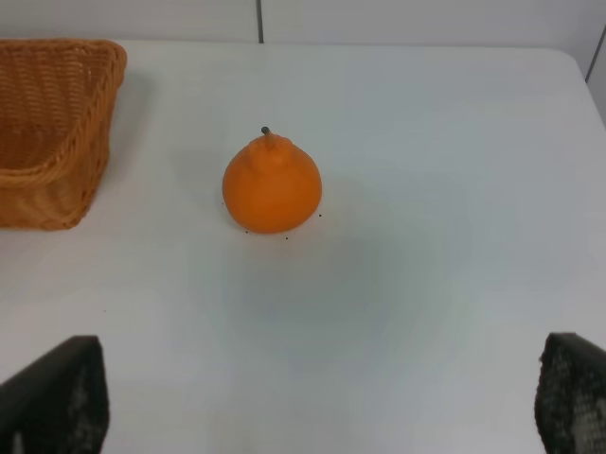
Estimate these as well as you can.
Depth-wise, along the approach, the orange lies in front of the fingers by 333 millimetres.
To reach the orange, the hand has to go left.
